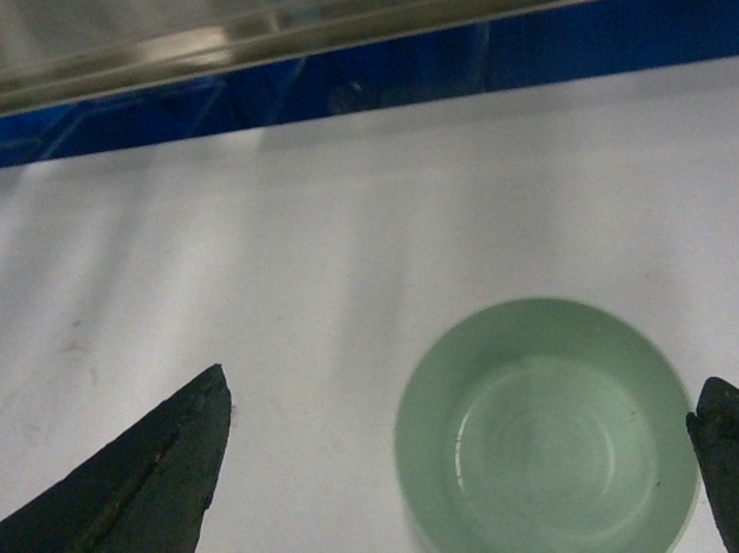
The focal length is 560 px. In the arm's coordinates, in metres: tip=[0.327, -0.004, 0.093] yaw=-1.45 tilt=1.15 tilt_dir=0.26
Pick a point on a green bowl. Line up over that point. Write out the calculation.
Green bowl: pixel (546, 467)
Going straight down, the gripper lands at: (552, 535)
Gap right in the image: about 0.001 m
Gap up in the image: about 0.027 m
Image right, in the arm's axes = (cos(yaw), sin(yaw)) = (cos(-1.45), sin(-1.45)) = (0.121, -0.993)
Image up, in the arm's axes = (-sin(yaw), cos(yaw)) = (0.993, 0.121)
Move = gap right * image right + gap up * image up = 0.001 * (0.121, -0.993) + 0.027 * (0.993, 0.121) = (0.027, 0.002) m
New position = tip + move = (0.327, -0.004) + (0.027, 0.002) = (0.354, -0.002) m
Distance to move = sqrt(0.027^2 + 0.002^2) = 0.027 m
Lined up before the move (within 0.02 m)? 0.027 >= 0.02, so no
